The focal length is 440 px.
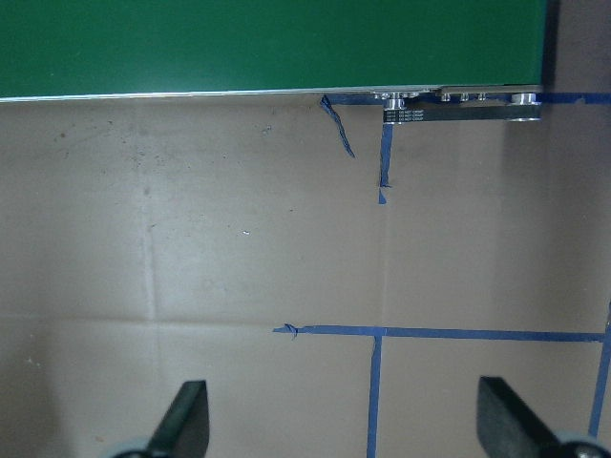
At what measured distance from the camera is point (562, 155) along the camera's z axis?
0.42 m

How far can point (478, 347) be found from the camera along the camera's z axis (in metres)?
0.47

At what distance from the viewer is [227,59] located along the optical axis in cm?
35.5

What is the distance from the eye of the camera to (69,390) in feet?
1.68

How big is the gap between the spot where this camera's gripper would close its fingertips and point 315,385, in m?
0.35

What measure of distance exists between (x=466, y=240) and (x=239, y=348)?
0.877ft

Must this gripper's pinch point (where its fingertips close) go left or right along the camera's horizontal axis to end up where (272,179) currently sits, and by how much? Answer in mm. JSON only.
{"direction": "left", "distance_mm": 50}

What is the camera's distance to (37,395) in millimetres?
516

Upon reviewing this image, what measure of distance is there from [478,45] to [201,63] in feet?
0.72

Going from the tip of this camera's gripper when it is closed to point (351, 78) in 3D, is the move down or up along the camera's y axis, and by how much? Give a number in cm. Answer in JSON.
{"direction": "up", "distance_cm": 17.7}

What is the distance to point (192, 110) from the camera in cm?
43.4

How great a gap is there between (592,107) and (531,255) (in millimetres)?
150

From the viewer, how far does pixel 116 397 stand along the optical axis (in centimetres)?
50.9

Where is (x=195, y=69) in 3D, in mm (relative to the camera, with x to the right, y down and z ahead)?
(-94, -127, 358)

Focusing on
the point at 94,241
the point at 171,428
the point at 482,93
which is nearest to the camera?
the point at 171,428

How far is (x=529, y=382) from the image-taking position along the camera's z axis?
471 mm

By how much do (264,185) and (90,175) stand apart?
18.2 centimetres

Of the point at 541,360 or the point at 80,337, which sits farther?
the point at 80,337

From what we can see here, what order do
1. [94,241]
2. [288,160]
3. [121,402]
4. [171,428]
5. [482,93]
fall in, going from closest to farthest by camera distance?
[171,428]
[482,93]
[288,160]
[94,241]
[121,402]

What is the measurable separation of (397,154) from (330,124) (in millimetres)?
71

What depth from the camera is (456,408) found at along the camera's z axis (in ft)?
1.58

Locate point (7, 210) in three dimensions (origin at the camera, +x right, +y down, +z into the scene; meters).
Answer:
(-0.325, -0.017, 0.469)

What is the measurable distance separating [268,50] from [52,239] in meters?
0.31

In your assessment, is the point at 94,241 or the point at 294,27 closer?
the point at 294,27

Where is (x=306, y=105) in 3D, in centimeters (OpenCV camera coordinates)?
(-0.4, -11.6, 42.6)

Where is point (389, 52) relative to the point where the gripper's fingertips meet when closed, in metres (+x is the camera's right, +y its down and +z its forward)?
(0.051, -0.196, 0.186)

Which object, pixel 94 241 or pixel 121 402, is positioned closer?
pixel 94 241
